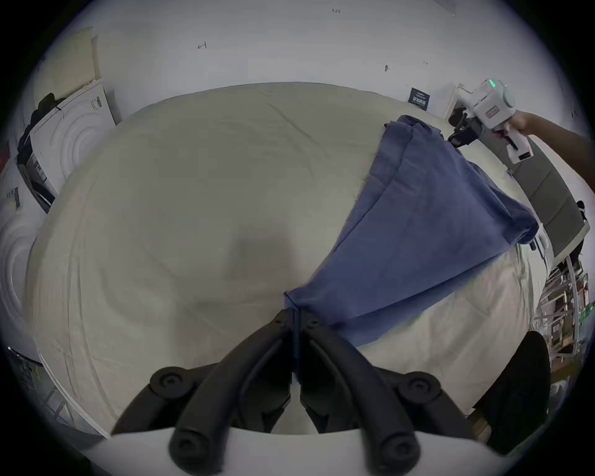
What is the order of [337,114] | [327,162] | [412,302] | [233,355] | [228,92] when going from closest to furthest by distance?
[233,355]
[412,302]
[327,162]
[337,114]
[228,92]

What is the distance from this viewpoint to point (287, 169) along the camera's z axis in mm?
194

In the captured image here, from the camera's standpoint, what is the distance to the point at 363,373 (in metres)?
0.05

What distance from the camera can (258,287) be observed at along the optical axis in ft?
0.41

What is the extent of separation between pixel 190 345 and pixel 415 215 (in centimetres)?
24.5

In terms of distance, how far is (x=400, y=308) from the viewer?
12.7cm

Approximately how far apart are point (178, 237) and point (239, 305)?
8.8cm

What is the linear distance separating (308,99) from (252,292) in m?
0.51

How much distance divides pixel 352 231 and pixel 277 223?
0.07m

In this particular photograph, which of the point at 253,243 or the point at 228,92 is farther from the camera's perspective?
the point at 228,92

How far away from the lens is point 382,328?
11.9 cm

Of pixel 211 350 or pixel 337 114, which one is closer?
pixel 211 350

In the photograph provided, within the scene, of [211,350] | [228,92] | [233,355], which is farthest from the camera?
[228,92]

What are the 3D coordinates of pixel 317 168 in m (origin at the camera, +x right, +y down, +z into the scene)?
(0.023, -0.085, 0.200)

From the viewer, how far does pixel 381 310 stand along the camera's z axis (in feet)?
0.41

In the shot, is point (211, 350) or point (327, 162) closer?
point (211, 350)

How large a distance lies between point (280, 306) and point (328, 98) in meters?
0.59

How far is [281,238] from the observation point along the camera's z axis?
0.15 m

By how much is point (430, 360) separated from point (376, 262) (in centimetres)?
11.4

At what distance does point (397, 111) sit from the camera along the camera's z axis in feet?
1.53

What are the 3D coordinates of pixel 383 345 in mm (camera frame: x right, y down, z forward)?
(69, 86, 113)

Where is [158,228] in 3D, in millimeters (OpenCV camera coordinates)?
(-141, -10, 143)

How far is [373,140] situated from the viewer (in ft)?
0.88
